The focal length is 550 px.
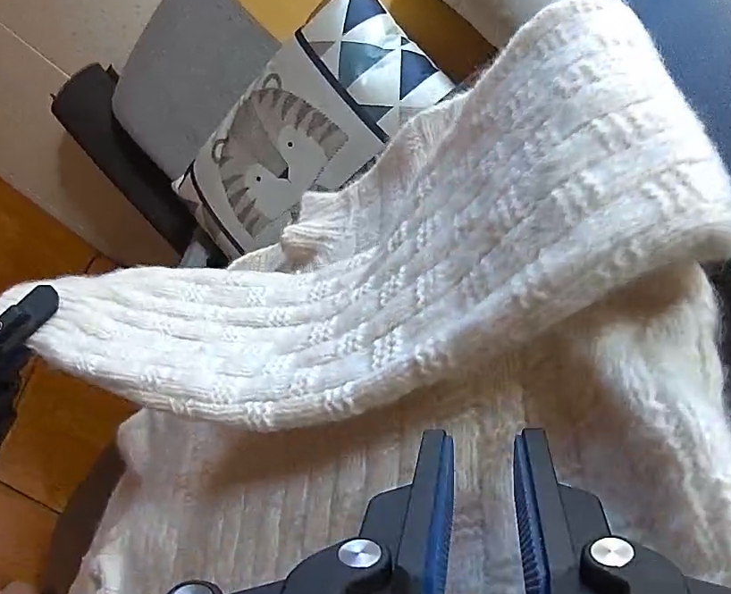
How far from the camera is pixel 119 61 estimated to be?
1.156 meters

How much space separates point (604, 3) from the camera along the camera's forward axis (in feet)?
0.510

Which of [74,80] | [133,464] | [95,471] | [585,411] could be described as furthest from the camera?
[74,80]

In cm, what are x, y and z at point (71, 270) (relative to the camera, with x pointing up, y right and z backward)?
(7.6, -84.8, -141.3)

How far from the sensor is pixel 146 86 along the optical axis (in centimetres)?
98.0

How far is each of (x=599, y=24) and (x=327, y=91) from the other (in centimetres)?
67.7

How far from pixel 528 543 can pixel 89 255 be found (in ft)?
5.426

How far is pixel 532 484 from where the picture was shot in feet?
0.312

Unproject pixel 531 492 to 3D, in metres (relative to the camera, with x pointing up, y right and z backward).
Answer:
(-0.036, 0.030, -0.094)

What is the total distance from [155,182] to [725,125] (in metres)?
1.160

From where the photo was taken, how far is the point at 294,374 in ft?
0.692

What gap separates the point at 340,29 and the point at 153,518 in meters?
0.686

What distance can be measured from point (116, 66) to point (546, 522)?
139.6 cm

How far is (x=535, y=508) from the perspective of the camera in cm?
8.9

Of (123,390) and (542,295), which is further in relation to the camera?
(123,390)

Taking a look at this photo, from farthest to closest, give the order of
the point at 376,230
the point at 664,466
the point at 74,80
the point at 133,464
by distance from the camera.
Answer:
the point at 74,80 > the point at 133,464 > the point at 376,230 > the point at 664,466

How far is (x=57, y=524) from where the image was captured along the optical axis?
88.5 centimetres

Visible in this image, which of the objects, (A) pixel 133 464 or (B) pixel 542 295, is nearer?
(B) pixel 542 295

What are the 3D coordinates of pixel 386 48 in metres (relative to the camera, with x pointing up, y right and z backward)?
(0.362, 0.019, -0.749)

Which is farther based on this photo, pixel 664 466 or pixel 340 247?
pixel 340 247

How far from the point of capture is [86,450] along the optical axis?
3.815ft

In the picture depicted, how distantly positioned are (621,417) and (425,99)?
0.712 m

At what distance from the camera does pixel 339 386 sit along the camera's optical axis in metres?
0.197
